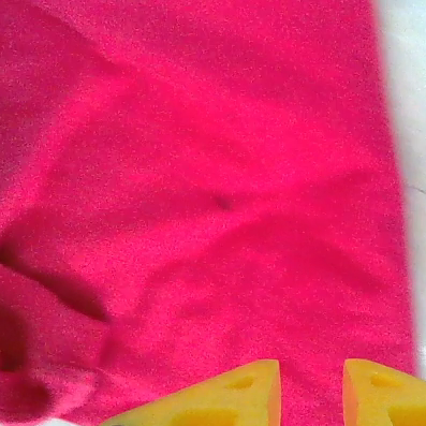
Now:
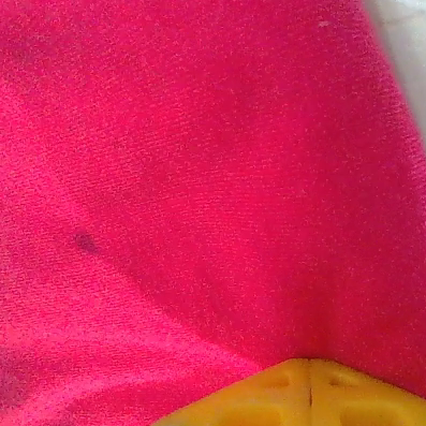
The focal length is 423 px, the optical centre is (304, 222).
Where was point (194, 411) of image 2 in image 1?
on the gripper
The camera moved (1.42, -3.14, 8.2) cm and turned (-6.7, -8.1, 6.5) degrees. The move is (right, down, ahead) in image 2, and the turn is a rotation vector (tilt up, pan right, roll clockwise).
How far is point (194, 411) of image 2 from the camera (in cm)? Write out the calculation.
In image 1: it moves with the camera, so can't triangulate
Estimated depth: about 6.8 cm
